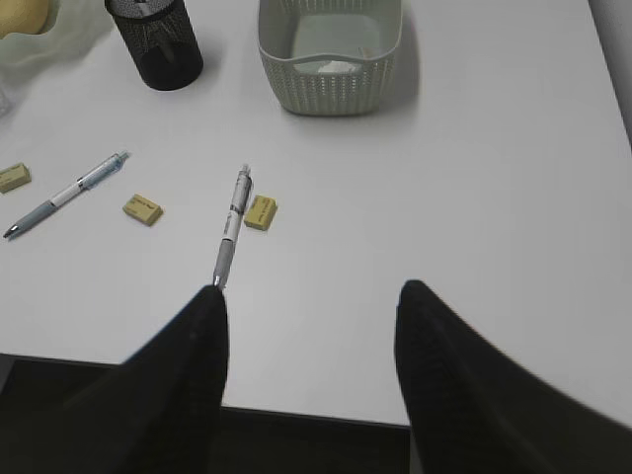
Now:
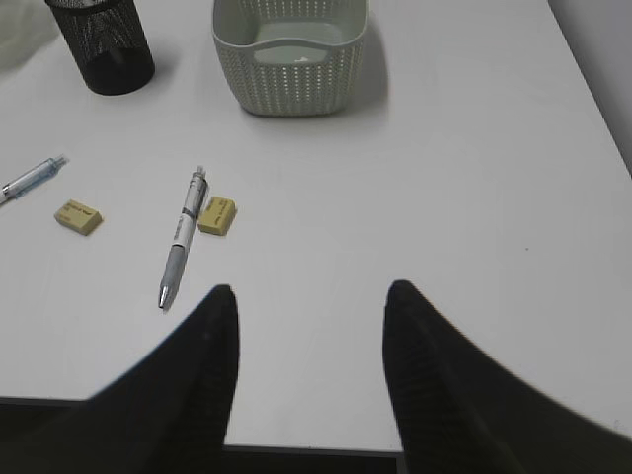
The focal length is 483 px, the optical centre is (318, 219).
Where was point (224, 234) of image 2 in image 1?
[266, 229]
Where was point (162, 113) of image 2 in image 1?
[211, 109]
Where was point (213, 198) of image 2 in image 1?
[257, 197]
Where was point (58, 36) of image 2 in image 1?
[115, 30]
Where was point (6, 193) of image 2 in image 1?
[80, 185]
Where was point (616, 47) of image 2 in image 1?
out of view
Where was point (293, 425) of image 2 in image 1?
[322, 398]
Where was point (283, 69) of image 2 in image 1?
[321, 78]
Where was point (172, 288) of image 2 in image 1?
[222, 278]
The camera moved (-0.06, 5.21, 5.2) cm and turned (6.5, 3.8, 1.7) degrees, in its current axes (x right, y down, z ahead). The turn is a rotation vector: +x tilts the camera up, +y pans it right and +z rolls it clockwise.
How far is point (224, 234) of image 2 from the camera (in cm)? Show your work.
Same point in image 1: (266, 229)
Lens distortion: small
Without the rotation = (266, 229) rotated by (-6.5, -3.8, -1.7) degrees = (234, 287)
Disparity in y = 287 - 234 = 53 px
Pixels from centre = 287 - 219 = 68 px
Depth = (focal length · move down - pixels from centre · move ahead) / disparity = (483 · 5.21 - 68 · 5.2) / 53 = (2516.43 - 353.6) / 53 = 2162.83 / 53 = 40.8 cm
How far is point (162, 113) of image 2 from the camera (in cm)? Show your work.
Same point in image 1: (211, 109)
Lens distortion: small
Without the rotation = (211, 109) rotated by (-6.5, -3.8, -1.7) degrees = (177, 168)
Disparity in y = 168 - 113 = 55 px
Pixels from centre = 168 - 219 = -51 px
Depth = (focal length · move down - pixels from centre · move ahead) / disparity = (483 · 5.21 - (-51) · 5.2) / 55 = (2516.43 - (-265.2)) / 55 = 2781.63 / 55 = 50.6 cm
